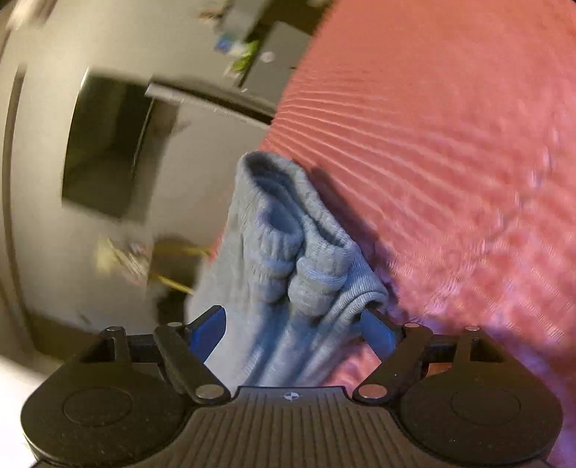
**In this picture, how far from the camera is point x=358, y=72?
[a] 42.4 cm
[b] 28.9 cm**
b

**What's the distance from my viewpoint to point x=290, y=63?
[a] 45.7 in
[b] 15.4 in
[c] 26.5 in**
a

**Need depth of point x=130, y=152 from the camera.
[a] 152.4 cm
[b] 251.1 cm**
a

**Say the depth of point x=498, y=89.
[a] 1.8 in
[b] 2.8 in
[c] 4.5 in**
c

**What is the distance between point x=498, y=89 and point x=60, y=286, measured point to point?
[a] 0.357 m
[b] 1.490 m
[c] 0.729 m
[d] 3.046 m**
d

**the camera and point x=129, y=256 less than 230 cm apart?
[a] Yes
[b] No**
a

